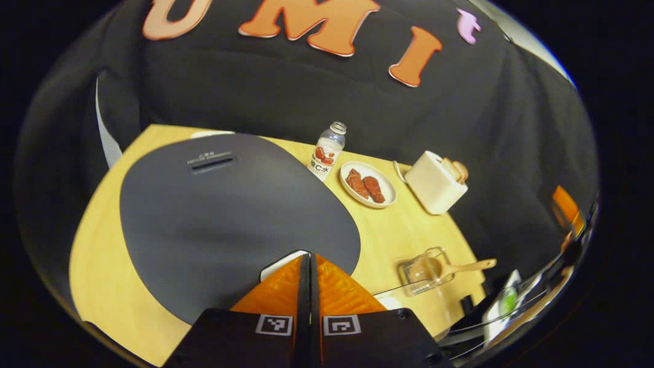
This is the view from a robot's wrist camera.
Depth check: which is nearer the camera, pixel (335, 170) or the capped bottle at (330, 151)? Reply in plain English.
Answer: In the comparison between pixel (335, 170) and the capped bottle at (330, 151), the closer to the camera is the capped bottle at (330, 151).
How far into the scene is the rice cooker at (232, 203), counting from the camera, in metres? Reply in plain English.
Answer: The distance between the lens and the rice cooker at (232, 203) is 0.155 metres.
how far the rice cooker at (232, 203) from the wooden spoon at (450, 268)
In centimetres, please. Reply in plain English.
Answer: Straight-line distance, the rice cooker at (232, 203) to the wooden spoon at (450, 268): 38.6 centimetres.
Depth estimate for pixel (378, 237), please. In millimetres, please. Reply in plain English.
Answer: The distance between the lens and pixel (378, 237) is 445 millimetres.
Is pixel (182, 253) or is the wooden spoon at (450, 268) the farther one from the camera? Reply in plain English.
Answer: In this photo, of pixel (182, 253) and the wooden spoon at (450, 268), the more distant one is the wooden spoon at (450, 268).
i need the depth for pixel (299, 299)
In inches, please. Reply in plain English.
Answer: In this image, the depth of pixel (299, 299) is roughly 3.3 inches.
